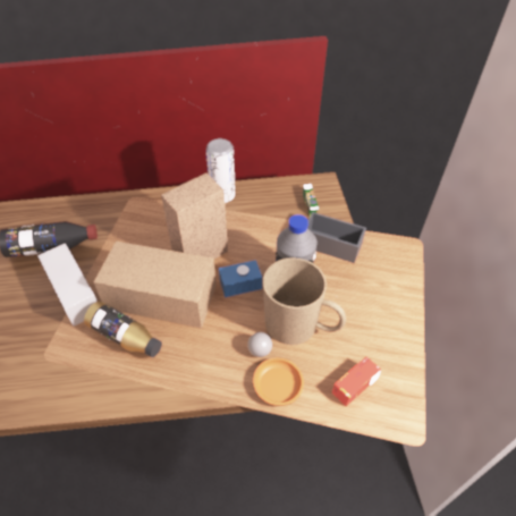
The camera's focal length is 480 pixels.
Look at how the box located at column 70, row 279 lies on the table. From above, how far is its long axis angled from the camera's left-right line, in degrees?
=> 55
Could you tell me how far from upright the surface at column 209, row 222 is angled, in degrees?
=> 0
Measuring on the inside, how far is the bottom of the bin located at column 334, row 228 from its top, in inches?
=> 1.7
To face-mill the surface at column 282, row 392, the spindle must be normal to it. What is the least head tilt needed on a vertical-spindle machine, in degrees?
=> 0
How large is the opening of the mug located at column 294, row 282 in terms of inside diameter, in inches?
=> 3.6
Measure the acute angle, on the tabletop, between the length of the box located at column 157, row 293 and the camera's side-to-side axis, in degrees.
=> 12
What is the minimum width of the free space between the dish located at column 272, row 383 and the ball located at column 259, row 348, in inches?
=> 0.3
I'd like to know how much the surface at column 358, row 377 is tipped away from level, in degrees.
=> 0
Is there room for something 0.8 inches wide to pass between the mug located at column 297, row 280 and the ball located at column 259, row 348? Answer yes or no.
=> no
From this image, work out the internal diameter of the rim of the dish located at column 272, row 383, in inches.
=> 2.8
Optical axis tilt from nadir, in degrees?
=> 40
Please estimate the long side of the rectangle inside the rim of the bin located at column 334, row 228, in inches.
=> 3.9
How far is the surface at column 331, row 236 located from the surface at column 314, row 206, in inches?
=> 2.8
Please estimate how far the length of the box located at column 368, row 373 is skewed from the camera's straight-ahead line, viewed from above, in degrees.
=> 48
